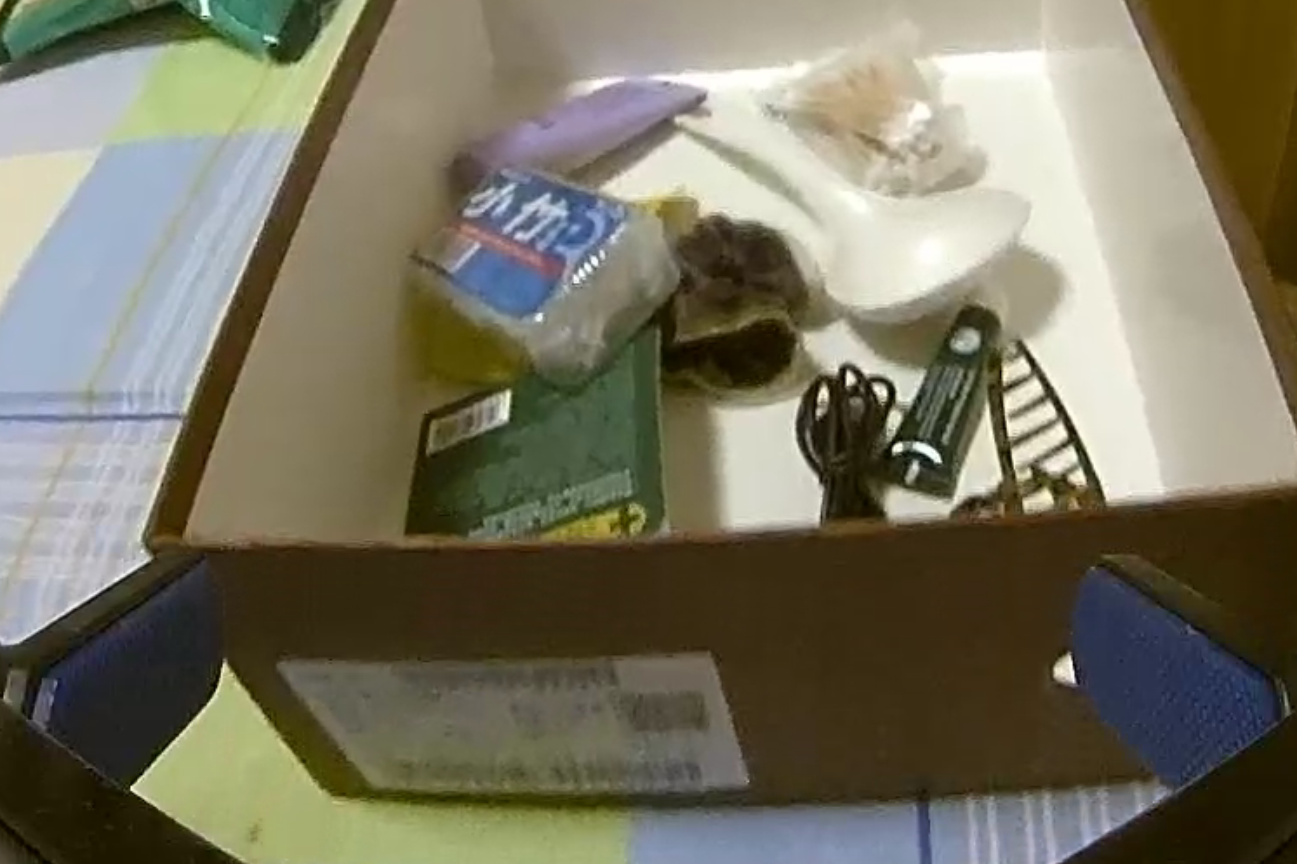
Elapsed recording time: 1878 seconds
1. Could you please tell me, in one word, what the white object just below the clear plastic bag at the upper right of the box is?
Spoon
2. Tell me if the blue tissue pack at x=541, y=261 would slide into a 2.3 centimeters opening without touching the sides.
No
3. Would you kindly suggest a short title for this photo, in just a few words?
Assorted items in an open box
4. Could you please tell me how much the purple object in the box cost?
I'm sorry, but I can't tell its price from the photo.
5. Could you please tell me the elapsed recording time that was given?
The elapsed recording time given is 1878 seconds.
